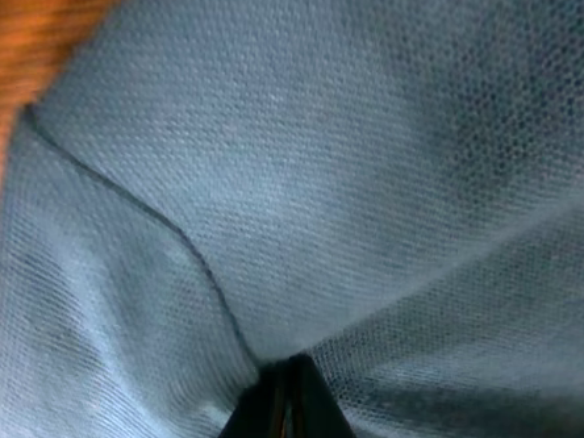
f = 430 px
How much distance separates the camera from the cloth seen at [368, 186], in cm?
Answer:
7.8
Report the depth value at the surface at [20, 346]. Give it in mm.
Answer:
90
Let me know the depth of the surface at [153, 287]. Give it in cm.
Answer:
8.6
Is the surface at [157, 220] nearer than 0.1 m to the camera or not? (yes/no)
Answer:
Yes.
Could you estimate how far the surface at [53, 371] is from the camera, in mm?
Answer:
93
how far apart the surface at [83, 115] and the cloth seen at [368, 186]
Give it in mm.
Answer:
51
